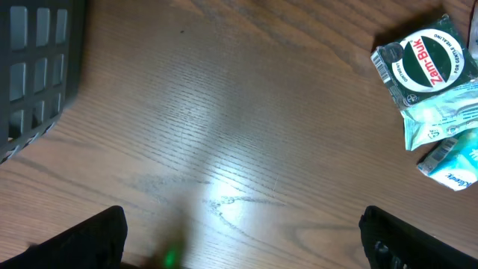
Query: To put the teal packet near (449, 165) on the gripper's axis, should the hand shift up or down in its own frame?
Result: It's down in the gripper's frame.
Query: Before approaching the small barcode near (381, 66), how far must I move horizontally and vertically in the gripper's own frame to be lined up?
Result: Move the gripper 13.5cm right and 3.0cm up.
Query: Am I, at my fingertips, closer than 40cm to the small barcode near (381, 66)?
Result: Yes.
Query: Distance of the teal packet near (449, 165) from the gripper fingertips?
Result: Looks like 27.8cm.
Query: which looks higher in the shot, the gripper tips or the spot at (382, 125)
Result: The spot at (382, 125) is higher in the shot.
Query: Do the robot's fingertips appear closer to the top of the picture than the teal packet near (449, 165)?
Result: No.
